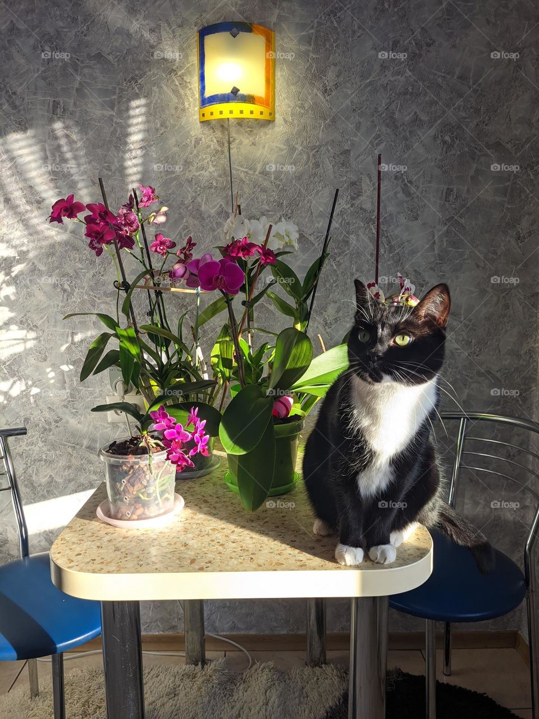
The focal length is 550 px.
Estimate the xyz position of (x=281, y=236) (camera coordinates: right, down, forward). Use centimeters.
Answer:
(2, -25, 113)

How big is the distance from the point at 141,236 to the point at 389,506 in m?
1.31

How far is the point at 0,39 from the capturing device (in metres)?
1.76

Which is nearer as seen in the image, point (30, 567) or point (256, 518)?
point (256, 518)

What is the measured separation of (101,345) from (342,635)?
141 cm

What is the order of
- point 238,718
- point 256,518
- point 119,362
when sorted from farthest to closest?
point 238,718 > point 119,362 > point 256,518

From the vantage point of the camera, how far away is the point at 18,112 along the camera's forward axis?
1.78m

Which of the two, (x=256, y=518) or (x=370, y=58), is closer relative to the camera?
(x=256, y=518)

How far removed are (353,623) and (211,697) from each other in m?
1.05

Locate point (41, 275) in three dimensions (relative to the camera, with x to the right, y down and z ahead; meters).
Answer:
(-0.77, -0.28, 1.85)

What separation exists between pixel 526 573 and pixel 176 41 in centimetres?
187

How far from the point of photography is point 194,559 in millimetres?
864

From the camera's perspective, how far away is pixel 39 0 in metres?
1.74

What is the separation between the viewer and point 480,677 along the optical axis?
181 cm

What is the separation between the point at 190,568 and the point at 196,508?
0.23m

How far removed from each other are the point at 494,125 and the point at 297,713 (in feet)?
6.30

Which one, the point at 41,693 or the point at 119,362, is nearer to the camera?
the point at 119,362

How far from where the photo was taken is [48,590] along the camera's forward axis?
132cm

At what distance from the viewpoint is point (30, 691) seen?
5.61 ft

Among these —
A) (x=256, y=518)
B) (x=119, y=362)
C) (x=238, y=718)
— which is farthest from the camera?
(x=238, y=718)

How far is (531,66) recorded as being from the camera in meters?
1.74

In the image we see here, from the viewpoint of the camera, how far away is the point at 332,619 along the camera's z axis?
6.43 feet

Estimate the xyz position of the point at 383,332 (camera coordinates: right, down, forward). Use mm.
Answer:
(164, -38, 786)
